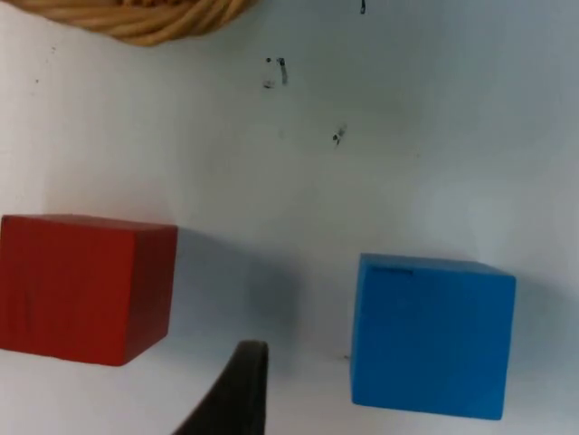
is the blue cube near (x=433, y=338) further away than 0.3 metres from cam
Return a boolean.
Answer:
False
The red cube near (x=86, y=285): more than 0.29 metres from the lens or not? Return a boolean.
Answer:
False
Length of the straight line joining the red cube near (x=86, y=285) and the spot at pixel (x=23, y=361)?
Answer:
About 0.085 metres.
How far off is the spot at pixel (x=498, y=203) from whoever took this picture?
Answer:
The spot at pixel (x=498, y=203) sits about 0.227 metres away.
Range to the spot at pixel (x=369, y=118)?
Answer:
Estimated at 0.231 metres.
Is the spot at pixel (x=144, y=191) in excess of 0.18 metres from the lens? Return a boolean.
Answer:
True
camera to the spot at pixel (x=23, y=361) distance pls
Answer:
That's 0.251 metres.
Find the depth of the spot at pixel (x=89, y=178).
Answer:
I'd estimate 0.245 metres.
